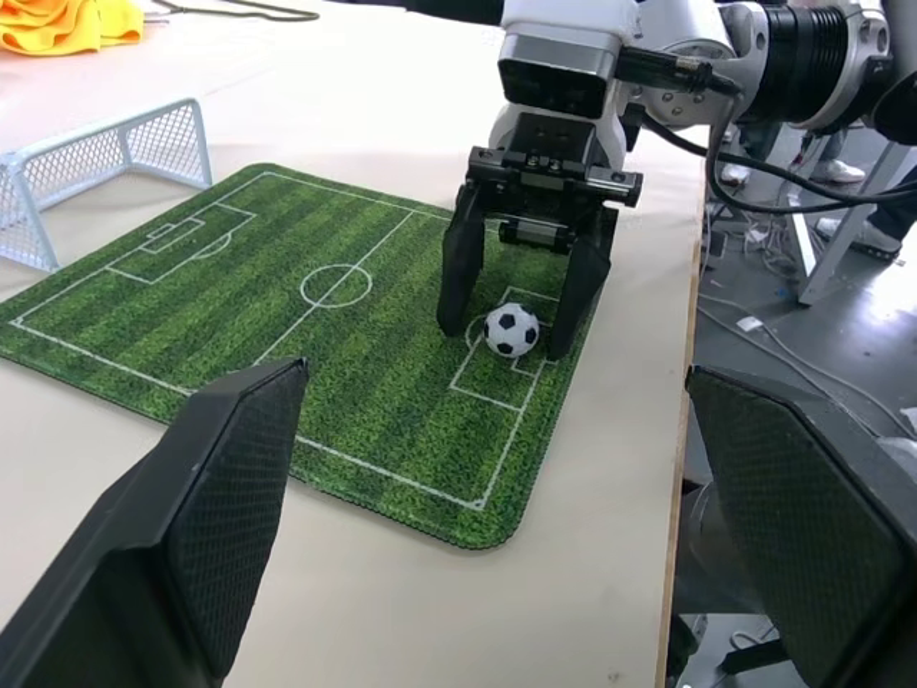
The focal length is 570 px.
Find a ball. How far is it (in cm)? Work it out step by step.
Position in the image: (510, 328)
Opposite edges: (511, 303), (511, 357)
Size in pixels = 357 − 303 = 54 px
Physical size ≈ 2.2 cm
Distance from the camera = focal length × physical size / size in pixels = 570 × 2.2 / 54 = 23.2 cm
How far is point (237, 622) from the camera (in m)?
0.07
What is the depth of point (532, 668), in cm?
14.4
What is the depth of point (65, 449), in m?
0.19
